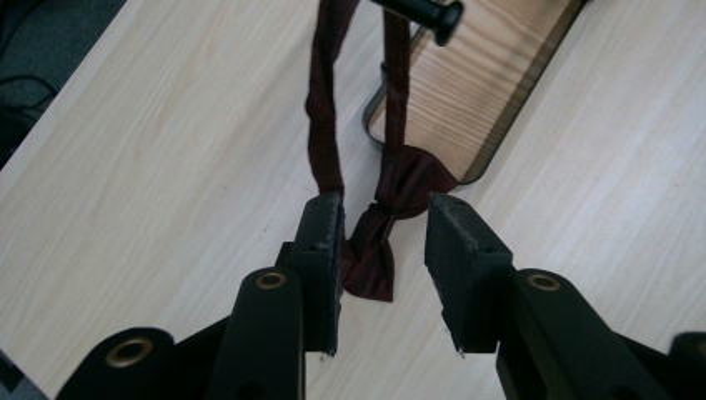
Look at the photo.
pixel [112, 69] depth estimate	0.343 metres.
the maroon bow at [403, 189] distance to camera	0.255 metres.
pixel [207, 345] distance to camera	0.065 metres.
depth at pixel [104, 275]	0.314 metres.
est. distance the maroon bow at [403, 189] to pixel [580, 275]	0.145 metres.
